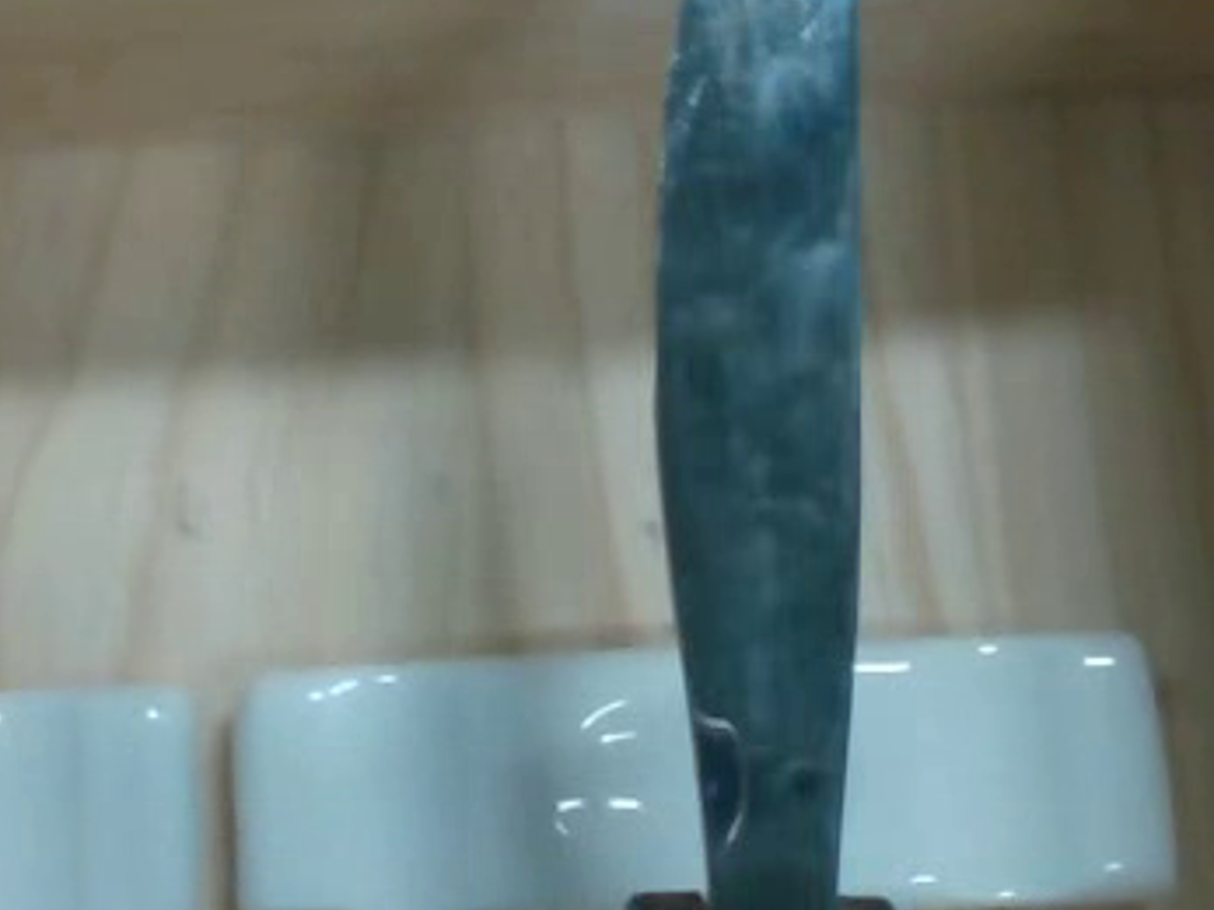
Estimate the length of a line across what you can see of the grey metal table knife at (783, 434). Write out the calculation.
True size ≈ 1.6 cm
Edges: (659, 434), (855, 434)
Apparent size = 855 - 659 = 196 px
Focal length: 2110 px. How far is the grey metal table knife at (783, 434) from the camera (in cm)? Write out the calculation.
Distance = focal length × true size / apparent size = 2110 × 1.6 / 196 = 17.2 cm
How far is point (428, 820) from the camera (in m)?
0.257
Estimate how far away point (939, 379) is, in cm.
28.2
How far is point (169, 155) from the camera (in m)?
0.289
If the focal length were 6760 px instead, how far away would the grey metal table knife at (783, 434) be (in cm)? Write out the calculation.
Distance = focal length × true size / apparent size = 6760 × 1.6 / 196 = 55.2 cm
